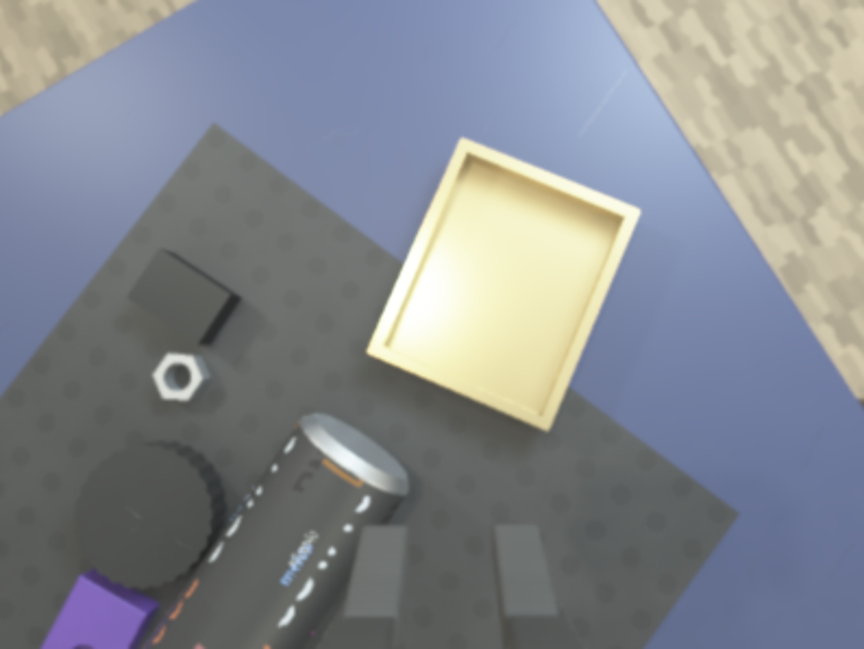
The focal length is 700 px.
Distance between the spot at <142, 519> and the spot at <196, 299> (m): 0.096
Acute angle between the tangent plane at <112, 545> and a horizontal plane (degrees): 0
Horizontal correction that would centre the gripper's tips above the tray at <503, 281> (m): 0.072
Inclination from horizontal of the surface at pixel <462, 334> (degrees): 0
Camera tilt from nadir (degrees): 5
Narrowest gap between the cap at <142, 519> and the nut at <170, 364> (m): 0.020
